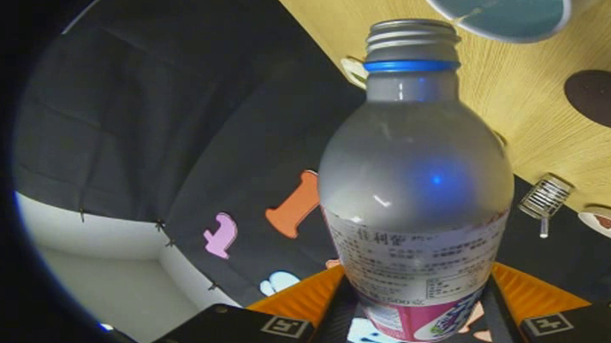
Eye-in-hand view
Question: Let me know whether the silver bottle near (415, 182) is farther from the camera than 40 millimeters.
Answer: yes

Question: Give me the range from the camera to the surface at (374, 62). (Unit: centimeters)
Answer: 8 centimeters or so.

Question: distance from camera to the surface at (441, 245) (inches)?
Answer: Roughly 3 inches from the viewpoint.

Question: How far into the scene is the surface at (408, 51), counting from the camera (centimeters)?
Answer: Around 7 centimeters.

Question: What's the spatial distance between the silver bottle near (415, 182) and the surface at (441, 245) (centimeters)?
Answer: About 2 centimeters apart.

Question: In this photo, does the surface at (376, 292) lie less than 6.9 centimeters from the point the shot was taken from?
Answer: no

